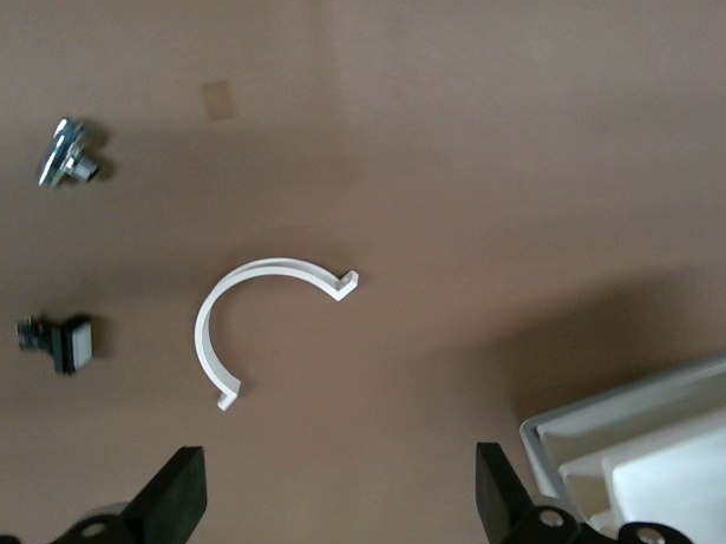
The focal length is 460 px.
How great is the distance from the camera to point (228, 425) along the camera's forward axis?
1.654ft

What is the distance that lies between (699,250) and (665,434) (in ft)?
0.63

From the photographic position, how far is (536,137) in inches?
16.15

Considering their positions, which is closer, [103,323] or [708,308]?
[103,323]

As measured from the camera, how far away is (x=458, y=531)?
1.941ft

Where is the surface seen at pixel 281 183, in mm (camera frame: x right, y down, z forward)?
(-73, -79, 411)

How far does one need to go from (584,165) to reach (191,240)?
37.2cm

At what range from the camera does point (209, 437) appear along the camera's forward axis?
509 mm

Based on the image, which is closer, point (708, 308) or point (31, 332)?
point (31, 332)

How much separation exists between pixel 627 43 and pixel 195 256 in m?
0.42

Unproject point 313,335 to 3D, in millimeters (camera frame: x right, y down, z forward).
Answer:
(-51, 66, 470)

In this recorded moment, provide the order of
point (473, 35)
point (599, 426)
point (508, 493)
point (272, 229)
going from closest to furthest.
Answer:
point (508, 493)
point (473, 35)
point (272, 229)
point (599, 426)

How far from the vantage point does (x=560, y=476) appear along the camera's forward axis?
0.45m

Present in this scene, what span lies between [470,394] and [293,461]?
0.22 metres

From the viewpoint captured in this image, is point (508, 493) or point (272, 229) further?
point (272, 229)

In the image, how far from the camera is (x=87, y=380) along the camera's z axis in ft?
1.55

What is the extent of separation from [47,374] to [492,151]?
49.1cm

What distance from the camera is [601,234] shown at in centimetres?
44.9

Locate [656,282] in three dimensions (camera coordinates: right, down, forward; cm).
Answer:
(31.0, 1.1, 47.3)

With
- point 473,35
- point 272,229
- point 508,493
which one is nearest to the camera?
point 508,493

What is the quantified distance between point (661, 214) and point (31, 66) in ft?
1.88

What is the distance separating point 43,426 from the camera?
488 mm

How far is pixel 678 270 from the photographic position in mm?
470
